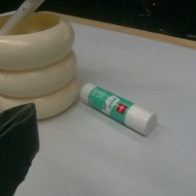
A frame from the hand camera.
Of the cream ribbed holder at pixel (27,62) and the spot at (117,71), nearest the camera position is the cream ribbed holder at pixel (27,62).
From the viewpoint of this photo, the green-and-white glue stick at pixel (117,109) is 23.0 cm away.
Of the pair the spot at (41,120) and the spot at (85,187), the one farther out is the spot at (41,120).
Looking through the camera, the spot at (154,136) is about 22.0 cm away.
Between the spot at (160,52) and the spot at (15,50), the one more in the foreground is the spot at (15,50).
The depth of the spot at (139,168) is 19.0 cm.
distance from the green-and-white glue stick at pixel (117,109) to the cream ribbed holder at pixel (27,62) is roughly 10.1 cm
